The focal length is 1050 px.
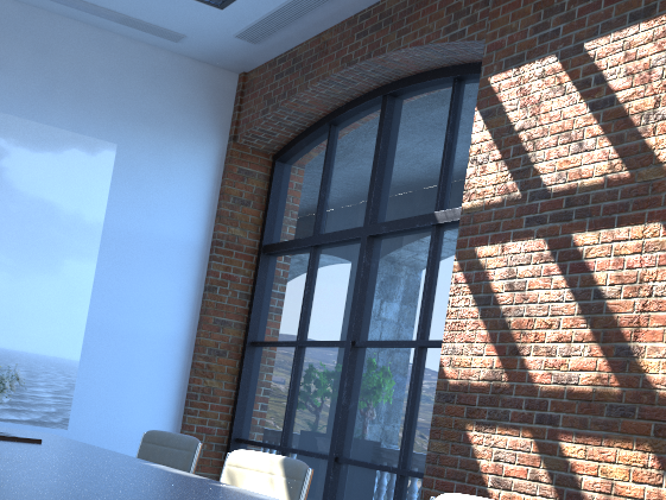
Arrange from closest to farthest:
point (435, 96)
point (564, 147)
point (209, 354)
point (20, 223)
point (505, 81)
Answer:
point (564, 147) → point (505, 81) → point (435, 96) → point (20, 223) → point (209, 354)

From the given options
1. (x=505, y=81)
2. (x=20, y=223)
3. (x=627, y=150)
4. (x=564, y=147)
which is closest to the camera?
(x=627, y=150)

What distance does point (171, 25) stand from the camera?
848 centimetres

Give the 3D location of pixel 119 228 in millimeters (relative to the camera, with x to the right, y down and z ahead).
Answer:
(-1750, -168, 8747)

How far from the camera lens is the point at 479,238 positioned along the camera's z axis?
566 centimetres

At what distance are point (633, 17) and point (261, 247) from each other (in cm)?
477

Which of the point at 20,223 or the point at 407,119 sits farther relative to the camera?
the point at 20,223

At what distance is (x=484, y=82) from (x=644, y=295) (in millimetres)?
1903

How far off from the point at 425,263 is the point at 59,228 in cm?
319

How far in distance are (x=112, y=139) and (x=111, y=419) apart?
2.29 meters

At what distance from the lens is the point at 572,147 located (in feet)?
16.9

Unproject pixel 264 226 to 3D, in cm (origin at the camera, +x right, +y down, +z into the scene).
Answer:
(-60, -20, 921)

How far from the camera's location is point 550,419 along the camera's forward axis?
15.9 feet

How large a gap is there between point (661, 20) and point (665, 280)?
1.23 meters

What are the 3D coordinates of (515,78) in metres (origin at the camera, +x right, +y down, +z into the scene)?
(0.98, -0.91, 5.69)

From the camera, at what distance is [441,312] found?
669 cm

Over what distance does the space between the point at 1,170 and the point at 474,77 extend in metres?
3.80

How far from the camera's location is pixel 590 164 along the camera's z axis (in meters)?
5.00

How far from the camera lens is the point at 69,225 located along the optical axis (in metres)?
8.55

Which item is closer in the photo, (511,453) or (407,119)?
(511,453)

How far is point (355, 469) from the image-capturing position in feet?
23.5

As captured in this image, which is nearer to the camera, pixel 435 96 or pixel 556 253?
pixel 556 253

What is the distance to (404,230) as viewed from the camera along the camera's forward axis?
7.24 m
